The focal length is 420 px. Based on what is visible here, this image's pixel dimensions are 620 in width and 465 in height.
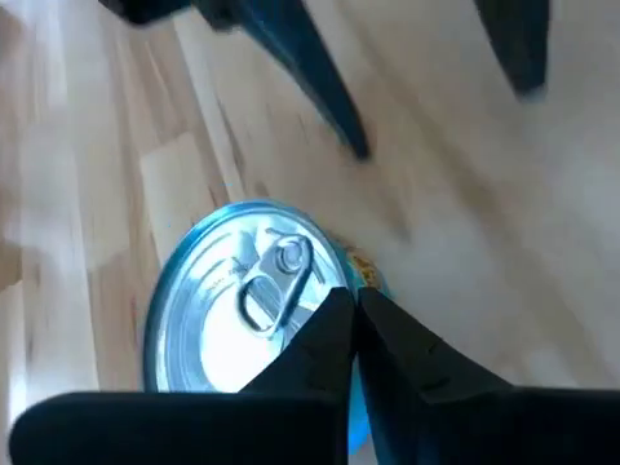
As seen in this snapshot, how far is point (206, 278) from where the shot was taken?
0.139 meters

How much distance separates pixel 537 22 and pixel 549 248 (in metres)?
0.071

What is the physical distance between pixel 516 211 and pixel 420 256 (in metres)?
0.037

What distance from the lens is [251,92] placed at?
218 mm

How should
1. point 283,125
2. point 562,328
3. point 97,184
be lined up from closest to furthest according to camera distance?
point 562,328 < point 283,125 < point 97,184

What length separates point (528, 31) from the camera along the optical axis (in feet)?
0.406

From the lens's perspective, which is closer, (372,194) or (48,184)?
(372,194)

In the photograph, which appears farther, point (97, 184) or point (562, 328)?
point (97, 184)

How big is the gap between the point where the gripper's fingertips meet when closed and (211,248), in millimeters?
56

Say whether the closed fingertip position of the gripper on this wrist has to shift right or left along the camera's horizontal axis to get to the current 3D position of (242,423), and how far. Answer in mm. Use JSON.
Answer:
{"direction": "left", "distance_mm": 18}

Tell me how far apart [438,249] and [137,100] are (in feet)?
0.649

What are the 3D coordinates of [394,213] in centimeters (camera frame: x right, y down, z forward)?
(3.3, -0.7, 16.5)

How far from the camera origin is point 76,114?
26.8 cm

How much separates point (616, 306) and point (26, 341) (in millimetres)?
257

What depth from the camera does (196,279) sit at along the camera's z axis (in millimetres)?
140

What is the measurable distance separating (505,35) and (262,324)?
0.121 m

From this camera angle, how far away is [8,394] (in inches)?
8.10

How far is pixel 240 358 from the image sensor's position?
0.416 ft

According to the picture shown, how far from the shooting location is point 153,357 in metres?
0.140

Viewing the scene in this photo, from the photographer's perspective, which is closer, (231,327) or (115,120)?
(231,327)

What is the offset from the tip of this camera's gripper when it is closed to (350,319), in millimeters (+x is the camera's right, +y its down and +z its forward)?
(-4, -3, -25)

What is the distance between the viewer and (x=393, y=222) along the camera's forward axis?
16.4 cm

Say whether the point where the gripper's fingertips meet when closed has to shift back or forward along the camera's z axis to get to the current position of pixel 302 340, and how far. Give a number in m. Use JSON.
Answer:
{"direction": "back", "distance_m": 0.035}

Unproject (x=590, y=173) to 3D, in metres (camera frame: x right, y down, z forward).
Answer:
(0.098, -0.021, 0.143)

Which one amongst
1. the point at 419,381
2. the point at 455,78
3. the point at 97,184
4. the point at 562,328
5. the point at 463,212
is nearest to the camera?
the point at 419,381

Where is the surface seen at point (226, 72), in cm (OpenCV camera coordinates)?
(-4.5, -8.7, 23.0)

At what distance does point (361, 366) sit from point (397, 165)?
0.334 feet
